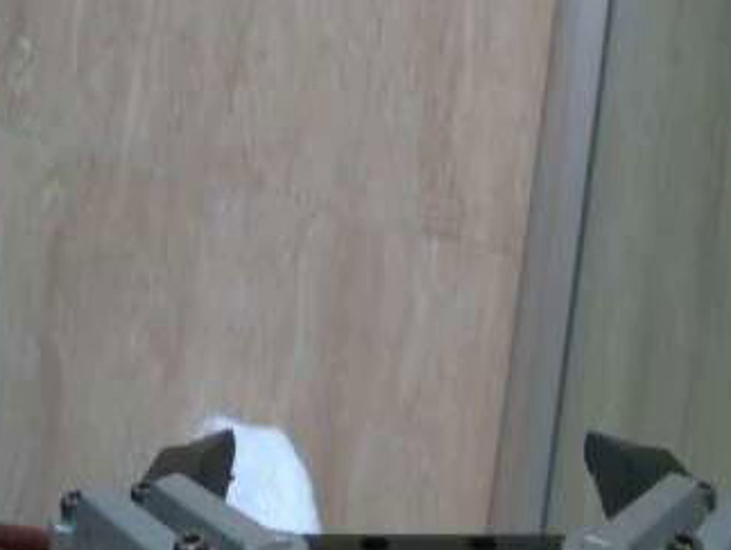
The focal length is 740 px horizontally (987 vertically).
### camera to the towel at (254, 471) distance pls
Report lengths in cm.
That's 44.0 centimeters.

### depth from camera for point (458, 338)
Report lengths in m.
0.604 meters, roughly.

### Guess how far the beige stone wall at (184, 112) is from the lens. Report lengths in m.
I'd say 0.549 meters.

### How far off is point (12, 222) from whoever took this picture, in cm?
Maybe 52.6 centimeters.

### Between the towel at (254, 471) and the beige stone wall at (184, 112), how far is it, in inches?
Just about 8.7 inches.

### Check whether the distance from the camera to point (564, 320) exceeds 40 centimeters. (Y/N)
Y.

